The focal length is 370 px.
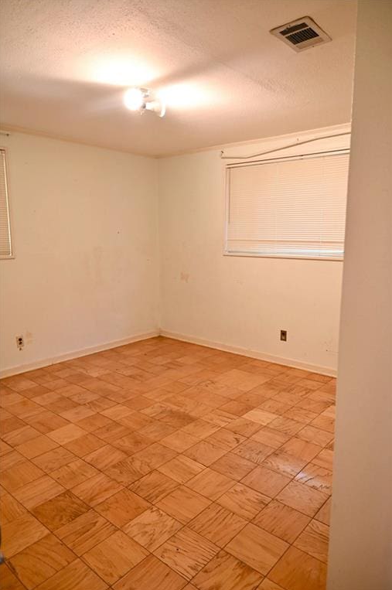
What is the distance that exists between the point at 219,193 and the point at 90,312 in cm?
200

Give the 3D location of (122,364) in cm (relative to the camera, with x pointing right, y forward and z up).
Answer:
(-79, 398, -75)

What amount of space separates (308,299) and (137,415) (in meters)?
2.01

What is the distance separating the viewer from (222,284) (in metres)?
4.38

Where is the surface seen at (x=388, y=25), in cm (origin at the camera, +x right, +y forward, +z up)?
(53, 103, 74)

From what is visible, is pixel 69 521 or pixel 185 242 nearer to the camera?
pixel 69 521

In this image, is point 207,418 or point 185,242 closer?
point 207,418

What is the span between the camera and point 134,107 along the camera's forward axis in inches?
99.3

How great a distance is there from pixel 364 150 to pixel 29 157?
3369 mm

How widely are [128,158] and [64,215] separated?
111 cm

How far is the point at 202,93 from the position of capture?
2503 mm

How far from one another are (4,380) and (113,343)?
1.31 metres

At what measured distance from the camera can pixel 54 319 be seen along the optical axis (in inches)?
155

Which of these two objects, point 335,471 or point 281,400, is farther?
point 281,400

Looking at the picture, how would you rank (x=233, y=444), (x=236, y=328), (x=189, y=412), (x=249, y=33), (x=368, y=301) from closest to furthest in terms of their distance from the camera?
(x=368, y=301)
(x=249, y=33)
(x=233, y=444)
(x=189, y=412)
(x=236, y=328)

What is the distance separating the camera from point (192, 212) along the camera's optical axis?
4524 millimetres

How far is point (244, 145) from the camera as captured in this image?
397cm

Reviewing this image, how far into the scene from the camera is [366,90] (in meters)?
1.07

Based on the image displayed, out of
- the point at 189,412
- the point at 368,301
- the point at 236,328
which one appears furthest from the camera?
the point at 236,328

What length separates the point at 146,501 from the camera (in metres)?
1.93

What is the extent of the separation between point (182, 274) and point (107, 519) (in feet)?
10.6

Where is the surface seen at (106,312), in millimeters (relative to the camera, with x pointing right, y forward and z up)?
(-1065, 4418, -211)

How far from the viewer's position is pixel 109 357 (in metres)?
4.19
